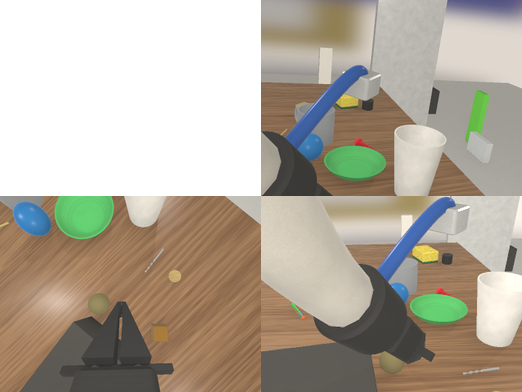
Distance from the bowl at (84, 215) to the ball at (98, 304) in centimeters? No need to be exact. Leave out the unit.
20

Say the depth of the ball at (98, 304). (Unit: centimeters) No need to be exact. Leave out the unit.
19

For this image, determine the depth of the coin at (174, 276). (Unit: centimeters) No need to be exact. Leave out the unit.
22

how far between the spot at (134, 215) and the coin at (174, 276)
(Unit: centimeters) No need to be exact. Leave out the unit.
14

What's the range from the camera to the bowl at (84, 215) in centimeters? No need to be exact. Leave out the unit.
24

